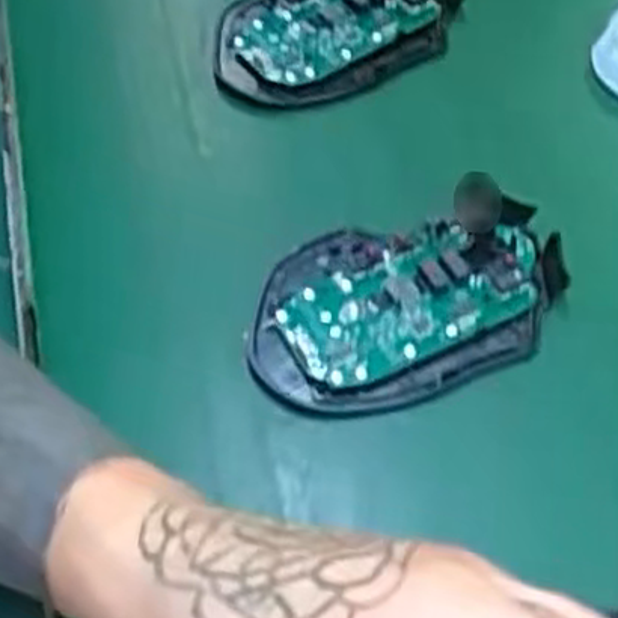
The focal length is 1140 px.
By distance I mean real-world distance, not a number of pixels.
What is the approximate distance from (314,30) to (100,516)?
0.270m

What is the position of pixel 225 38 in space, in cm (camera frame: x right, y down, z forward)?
(-3.7, -11.8, 49.3)

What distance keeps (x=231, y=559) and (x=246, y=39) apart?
0.919 ft

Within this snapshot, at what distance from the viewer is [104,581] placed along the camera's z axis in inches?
10.82

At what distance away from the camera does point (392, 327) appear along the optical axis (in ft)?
1.312

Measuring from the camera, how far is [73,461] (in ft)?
0.962

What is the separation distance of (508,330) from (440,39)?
0.495 ft

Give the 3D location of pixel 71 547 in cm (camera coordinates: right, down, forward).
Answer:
(-5.8, 5.8, 28.2)

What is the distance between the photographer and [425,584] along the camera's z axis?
25.6 cm

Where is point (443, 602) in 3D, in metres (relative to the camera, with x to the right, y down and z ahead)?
(0.029, 0.064, 0.253)

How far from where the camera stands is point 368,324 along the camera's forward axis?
400mm

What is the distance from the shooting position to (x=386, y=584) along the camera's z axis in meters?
0.256

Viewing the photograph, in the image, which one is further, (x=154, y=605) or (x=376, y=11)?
(x=376, y=11)

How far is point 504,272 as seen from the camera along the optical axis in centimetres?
40.9

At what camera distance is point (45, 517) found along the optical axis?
0.290 metres

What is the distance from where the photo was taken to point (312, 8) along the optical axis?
490 millimetres

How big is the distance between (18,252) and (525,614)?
254 millimetres

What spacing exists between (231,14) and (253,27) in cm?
1.5

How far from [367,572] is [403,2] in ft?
1.007
